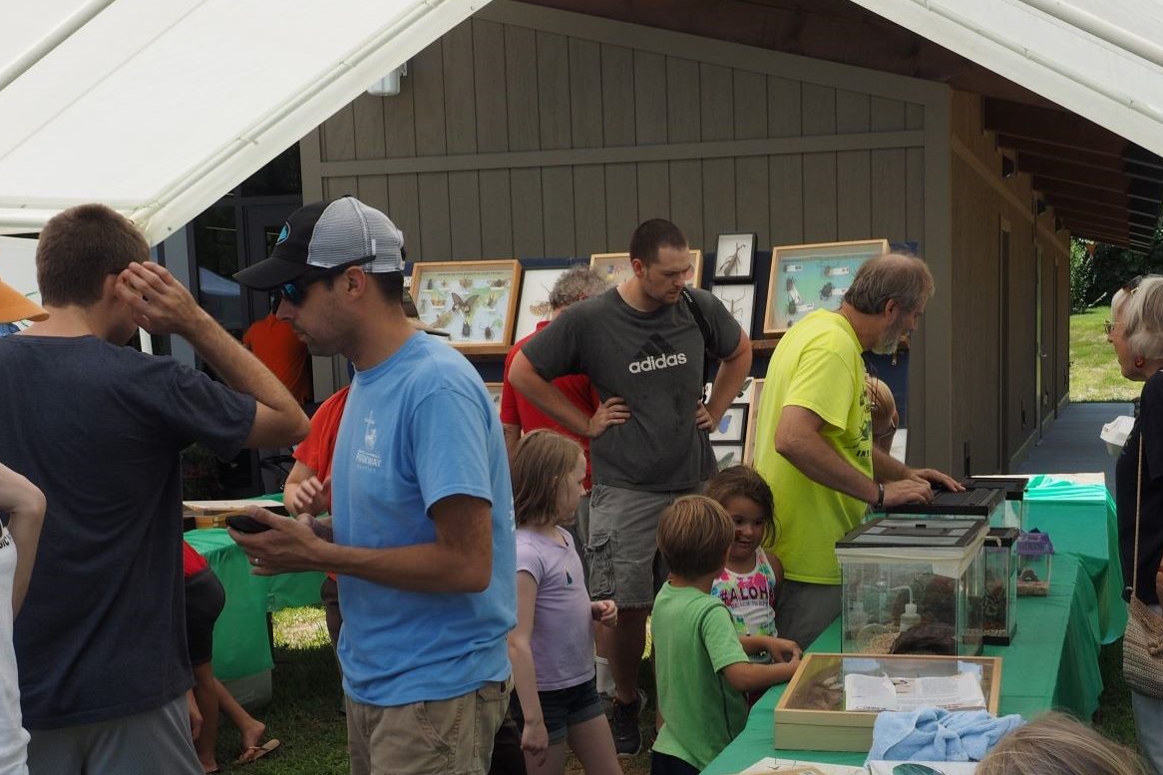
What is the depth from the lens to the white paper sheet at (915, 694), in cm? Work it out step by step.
Edge pixels: (844, 693), (982, 691)
Physical size across the view: about 32.5 cm
Size in the image = sqrt((982 - 844)^2 + (693 - 691)^2) = 138 px
Focal length: about 1420 px
Distance = focal length * physical size / size in the image = 1420 * 32.5 / 138 = 334.4 cm
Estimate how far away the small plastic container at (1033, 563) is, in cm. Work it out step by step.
Edge pixels: (1036, 529), (1036, 596)
Physical size across the view: about 24.5 cm
Size in the image = 596 - 529 = 67 px
Distance = focal length * physical size / size in the image = 1420 * 24.5 / 67 = 519.3 cm
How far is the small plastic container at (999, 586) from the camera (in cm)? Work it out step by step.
Edge pixels: (1002, 527), (996, 644)
Physical size across the view: about 34.8 cm
Size in the image = sqrt((1002 - 996)^2 + (644 - 527)^2) = 117 px
Distance = focal length * physical size / size in the image = 1420 * 34.8 / 117 = 422.4 cm
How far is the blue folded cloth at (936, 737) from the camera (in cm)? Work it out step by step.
Edge pixels: (873, 725), (1020, 725)
Physical size across the view: about 31.0 cm
Size in the image = 1020 - 873 = 147 px
Distance = focal length * physical size / size in the image = 1420 * 31.0 / 147 = 299.5 cm
